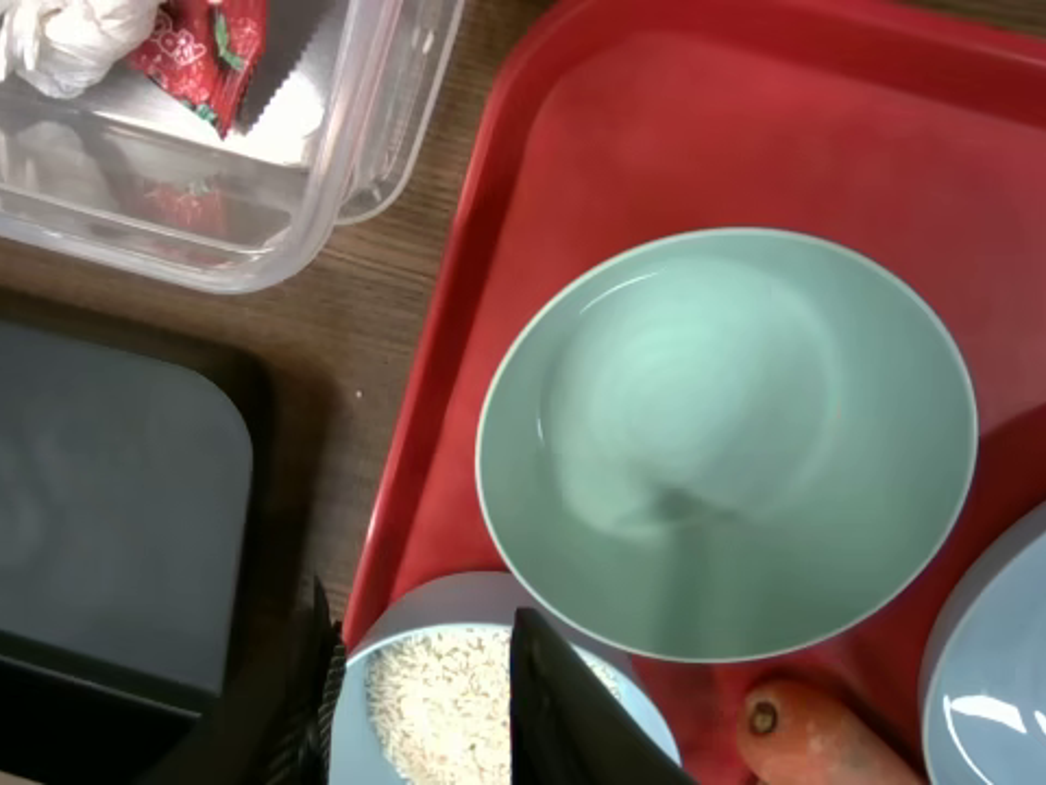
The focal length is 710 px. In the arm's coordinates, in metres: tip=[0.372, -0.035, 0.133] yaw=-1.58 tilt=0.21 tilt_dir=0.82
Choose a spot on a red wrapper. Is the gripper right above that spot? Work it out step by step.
Red wrapper: pixel (197, 55)
Where the gripper would land: (478, 410)
Offset right in the picture ≈ -0.083 m
Offset up in the picture ≈ 0.089 m
Picture right, in the arm's axes = (cos(yaw), sin(yaw)) = (cos(-1.58), sin(-1.58)) = (-0.009, -1.000)
Picture up, in the arm's axes = (-sin(yaw), cos(yaw)) = (1.000, -0.009)
Move = offset right × picture right + offset up × picture up = -0.083 × (-0.009, -1.000) + 0.089 × (1.000, -0.009) = (0.090, 0.082) m
Target = tip + move = (0.372, -0.035) + (0.090, 0.082) = (0.462, 0.047) m
Length of the move = √(0.090² + 0.082²) = 0.122 m
Lined up (within 0.02 m)? 0.122 ≥ 0.02, so no
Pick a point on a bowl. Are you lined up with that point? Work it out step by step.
Bowl: pixel (724, 443)
Where the gripper would land: (478, 410)
Offset right in the picture ≈ 0.075 m
Offset up in the picture ≈ -0.022 m
Picture right, in the arm's axes = (cos(yaw), sin(yaw)) = (cos(-1.58), sin(-1.58)) = (-0.009, -1.000)
Picture up, in the arm's axes = (-sin(yaw), cos(yaw)) = (1.000, -0.009)
Move = offset right × picture right + offset up × picture up = 0.075 × (-0.009, -1.000) + (-0.022) × (1.000, -0.009) = (-0.023, -0.075) m
Target = tip + move = (0.372, -0.035) + (-0.023, -0.075) = (0.349, -0.110) m
Length of the move = √((-0.023)² + (-0.075)²) = 0.078 m
Lined up (within 0.02 m)? 0.078 ≥ 0.02, so no
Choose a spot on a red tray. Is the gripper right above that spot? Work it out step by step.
Red tray: pixel (890, 129)
Where the gripper would land: (478, 410)
Offset right in the picture ≈ 0.105 m
Offset up in the picture ≈ 0.071 m
Picture right, in the arm's axes = (cos(yaw), sin(yaw)) = (cos(-1.58), sin(-1.58)) = (-0.009, -1.000)
Picture up, in the arm's axes = (-sin(yaw), cos(yaw)) = (1.000, -0.009)
Move = offset right × picture right + offset up × picture up = 0.105 × (-0.009, -1.000) + 0.071 × (1.000, -0.009) = (0.070, -0.106) m
Target = tip + move = (0.372, -0.035) + (0.070, -0.106) = (0.442, -0.141) m
Length of the move = √(0.070² + (-0.106)²) = 0.127 m
Lined up (within 0.02 m)? 0.127 ≥ 0.02, so no
